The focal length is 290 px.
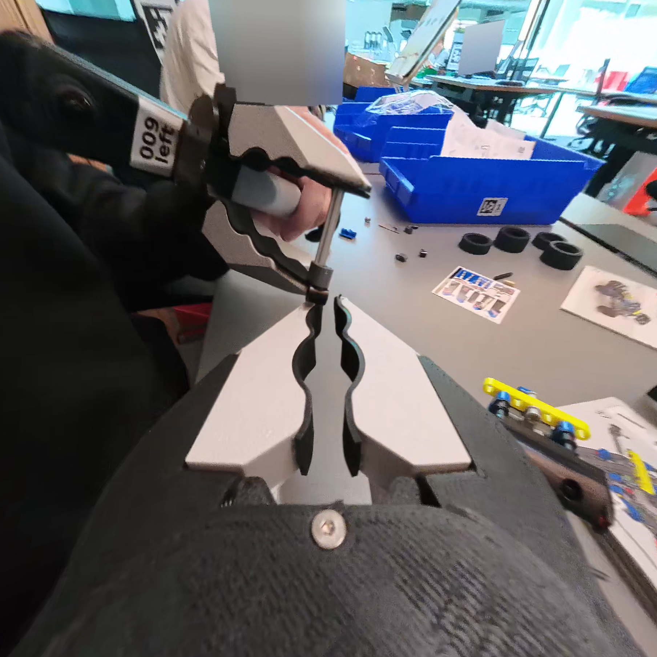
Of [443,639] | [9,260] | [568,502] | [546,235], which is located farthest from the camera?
[546,235]

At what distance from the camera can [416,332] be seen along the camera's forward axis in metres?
0.295

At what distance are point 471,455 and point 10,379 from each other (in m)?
0.213

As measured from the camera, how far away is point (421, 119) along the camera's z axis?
707mm

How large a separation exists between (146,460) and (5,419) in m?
0.145

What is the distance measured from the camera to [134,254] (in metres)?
0.289

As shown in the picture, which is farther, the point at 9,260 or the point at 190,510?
the point at 9,260

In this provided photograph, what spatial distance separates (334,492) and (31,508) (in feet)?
0.507

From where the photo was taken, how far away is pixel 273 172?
0.631 ft

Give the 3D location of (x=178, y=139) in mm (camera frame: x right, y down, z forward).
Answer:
(-100, -127, 194)

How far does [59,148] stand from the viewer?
5.88 inches

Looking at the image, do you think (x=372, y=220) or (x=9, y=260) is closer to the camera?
(x=9, y=260)

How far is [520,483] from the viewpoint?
6.1 centimetres

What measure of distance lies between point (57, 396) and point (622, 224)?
0.820m

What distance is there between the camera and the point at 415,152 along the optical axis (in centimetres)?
58.4

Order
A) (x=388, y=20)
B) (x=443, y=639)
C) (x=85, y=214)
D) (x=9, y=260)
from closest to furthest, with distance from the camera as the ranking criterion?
1. (x=443, y=639)
2. (x=9, y=260)
3. (x=85, y=214)
4. (x=388, y=20)

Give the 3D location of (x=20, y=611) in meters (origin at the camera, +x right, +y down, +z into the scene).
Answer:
(-0.135, 0.124, 0.130)

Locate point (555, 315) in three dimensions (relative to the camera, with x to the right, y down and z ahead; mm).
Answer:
(254, -15, 328)

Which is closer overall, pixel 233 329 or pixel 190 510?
pixel 190 510

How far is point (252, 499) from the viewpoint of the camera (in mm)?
57

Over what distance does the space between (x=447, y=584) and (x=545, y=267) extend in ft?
1.556

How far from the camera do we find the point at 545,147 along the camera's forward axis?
541 mm

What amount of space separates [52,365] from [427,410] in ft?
0.695
